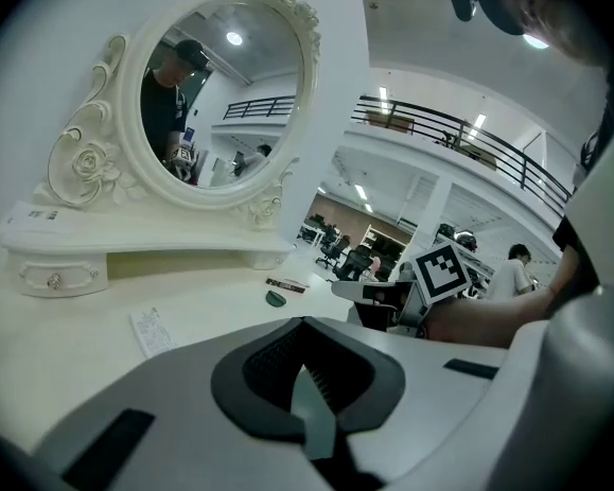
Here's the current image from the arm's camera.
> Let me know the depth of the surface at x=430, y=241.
207.3 cm
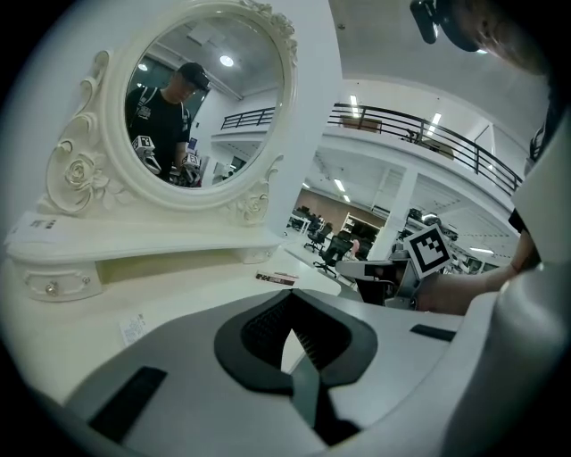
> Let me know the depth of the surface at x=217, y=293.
27.9 cm
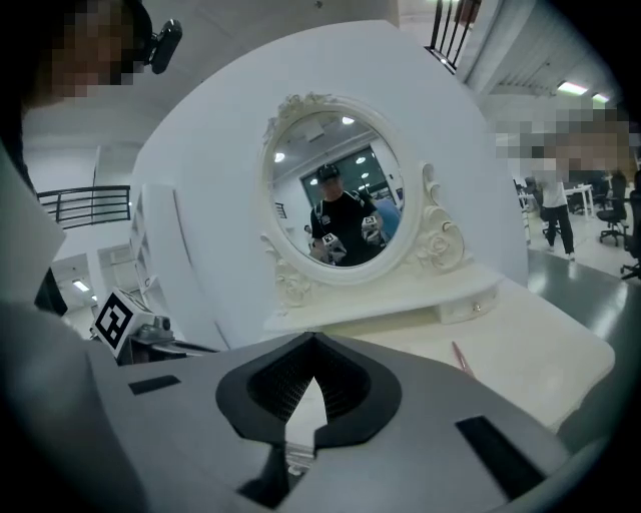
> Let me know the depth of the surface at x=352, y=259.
50.2 cm
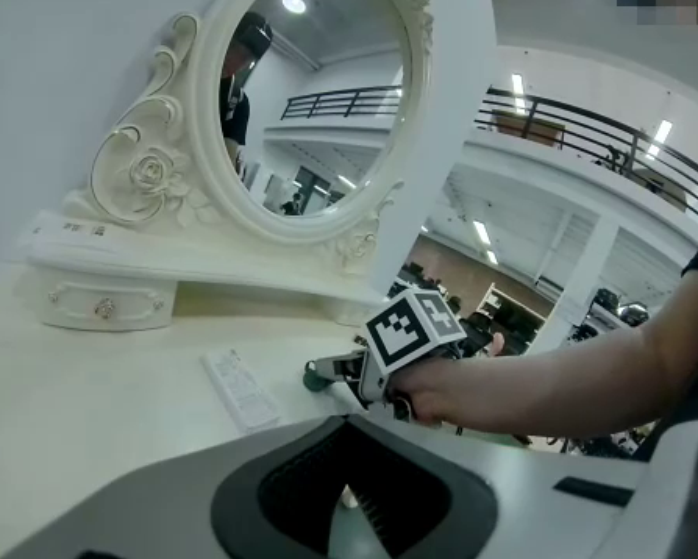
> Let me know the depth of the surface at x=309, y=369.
31.9 cm
